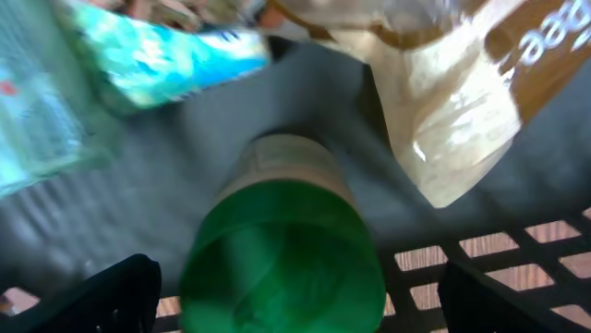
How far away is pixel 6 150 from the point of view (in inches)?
4.36

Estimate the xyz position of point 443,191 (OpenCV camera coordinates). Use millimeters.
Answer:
(63, 10, 127)

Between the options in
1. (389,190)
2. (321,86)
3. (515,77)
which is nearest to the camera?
(515,77)

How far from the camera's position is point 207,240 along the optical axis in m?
0.083

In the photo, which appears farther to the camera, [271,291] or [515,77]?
[515,77]

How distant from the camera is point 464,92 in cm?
10.4

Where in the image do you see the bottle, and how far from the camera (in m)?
[282,269], 0.080 m

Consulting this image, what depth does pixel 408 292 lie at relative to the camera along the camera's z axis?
0.150m

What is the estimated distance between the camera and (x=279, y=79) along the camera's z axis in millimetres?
149

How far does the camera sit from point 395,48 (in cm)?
10.9

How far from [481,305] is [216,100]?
0.445 ft

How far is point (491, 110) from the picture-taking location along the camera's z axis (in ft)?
0.345

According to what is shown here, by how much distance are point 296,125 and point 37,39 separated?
0.109 meters

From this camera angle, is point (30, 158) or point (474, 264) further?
point (474, 264)

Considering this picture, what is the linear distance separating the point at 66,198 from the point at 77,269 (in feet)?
0.164

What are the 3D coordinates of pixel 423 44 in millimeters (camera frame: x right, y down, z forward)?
(44, -42, 103)

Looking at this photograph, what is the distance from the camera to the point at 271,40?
14.3 cm
